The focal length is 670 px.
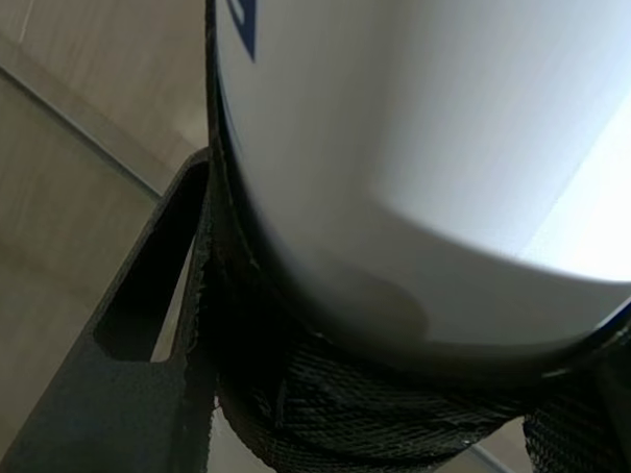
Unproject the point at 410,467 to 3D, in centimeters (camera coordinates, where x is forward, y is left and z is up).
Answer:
(10.0, -1.4, -3.4)

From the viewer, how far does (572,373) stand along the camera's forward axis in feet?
0.256

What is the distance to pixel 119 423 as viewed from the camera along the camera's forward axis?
7.0cm

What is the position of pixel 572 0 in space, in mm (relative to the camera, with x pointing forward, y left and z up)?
(43, -17, 15)

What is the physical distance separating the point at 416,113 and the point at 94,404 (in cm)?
4.7

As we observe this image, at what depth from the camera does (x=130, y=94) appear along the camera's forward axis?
66.1 centimetres

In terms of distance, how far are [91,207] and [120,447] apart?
673 mm

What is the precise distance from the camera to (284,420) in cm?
9.2

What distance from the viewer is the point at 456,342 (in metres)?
0.069

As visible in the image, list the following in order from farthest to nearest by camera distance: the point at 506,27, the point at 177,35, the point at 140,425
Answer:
the point at 177,35 > the point at 140,425 > the point at 506,27

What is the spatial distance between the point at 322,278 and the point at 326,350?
11 millimetres

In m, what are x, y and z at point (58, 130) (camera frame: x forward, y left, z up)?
(0.674, 0.266, 0.109)

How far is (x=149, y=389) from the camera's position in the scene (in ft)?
0.243

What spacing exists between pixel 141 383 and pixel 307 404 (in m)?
0.022

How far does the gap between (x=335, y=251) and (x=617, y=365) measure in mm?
42

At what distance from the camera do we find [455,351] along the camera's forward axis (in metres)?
0.071

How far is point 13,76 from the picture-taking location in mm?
668

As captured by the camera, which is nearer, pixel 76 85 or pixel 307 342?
pixel 307 342

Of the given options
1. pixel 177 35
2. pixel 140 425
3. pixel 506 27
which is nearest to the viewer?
pixel 506 27

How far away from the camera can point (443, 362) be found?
0.072m

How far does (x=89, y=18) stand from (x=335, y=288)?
0.655m

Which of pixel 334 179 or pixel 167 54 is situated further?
pixel 167 54
